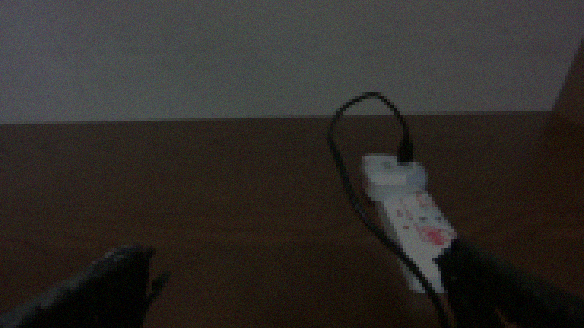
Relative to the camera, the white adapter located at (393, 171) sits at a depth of 34.3 centimetres.
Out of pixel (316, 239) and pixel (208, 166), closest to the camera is pixel (316, 239).
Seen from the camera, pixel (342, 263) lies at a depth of 29.4 centimetres.
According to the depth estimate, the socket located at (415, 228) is 29.7 centimetres from the camera.
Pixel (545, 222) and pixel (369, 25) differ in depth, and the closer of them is pixel (545, 222).
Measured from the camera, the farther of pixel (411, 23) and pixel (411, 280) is pixel (411, 23).
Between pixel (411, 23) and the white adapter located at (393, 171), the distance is 32.2 centimetres.
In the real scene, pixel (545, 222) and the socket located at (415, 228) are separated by 17.3 centimetres, point to point.
